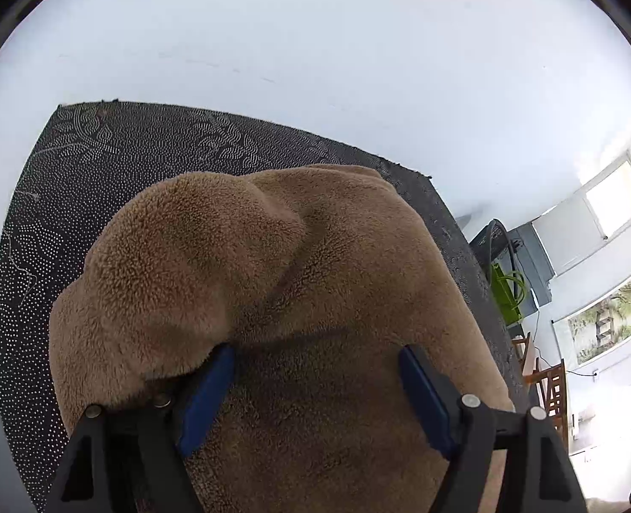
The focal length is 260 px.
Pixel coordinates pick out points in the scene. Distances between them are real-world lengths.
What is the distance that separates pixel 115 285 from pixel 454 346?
14.3 centimetres

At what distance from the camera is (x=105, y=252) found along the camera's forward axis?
0.063m

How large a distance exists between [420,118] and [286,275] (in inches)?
17.81

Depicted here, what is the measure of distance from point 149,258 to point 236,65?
273 millimetres

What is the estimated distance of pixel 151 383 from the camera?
0.214 feet

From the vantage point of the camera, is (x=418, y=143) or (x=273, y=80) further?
(x=418, y=143)

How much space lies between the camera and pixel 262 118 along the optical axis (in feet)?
1.038

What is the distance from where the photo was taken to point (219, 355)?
0.091 meters

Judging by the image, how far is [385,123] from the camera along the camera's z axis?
0.402 meters

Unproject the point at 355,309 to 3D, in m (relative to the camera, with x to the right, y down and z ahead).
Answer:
(0.019, 0.025, 0.117)

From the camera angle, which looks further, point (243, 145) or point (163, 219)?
point (243, 145)

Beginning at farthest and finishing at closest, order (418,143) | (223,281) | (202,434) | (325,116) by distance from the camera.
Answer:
(418,143) > (325,116) > (223,281) > (202,434)

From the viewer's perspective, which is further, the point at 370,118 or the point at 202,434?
the point at 370,118

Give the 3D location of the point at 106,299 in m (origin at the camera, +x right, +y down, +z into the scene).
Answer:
(-0.065, 0.012, 0.060)

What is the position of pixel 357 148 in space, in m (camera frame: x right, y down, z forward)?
(0.077, -0.199, 0.442)

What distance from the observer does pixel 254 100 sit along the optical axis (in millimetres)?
285

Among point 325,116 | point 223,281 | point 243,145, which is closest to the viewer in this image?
point 223,281

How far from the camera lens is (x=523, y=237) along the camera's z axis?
2.396m

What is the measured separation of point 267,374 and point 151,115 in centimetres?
27.7

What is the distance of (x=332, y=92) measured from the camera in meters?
0.312

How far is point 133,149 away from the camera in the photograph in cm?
17.6

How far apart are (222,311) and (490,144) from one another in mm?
770
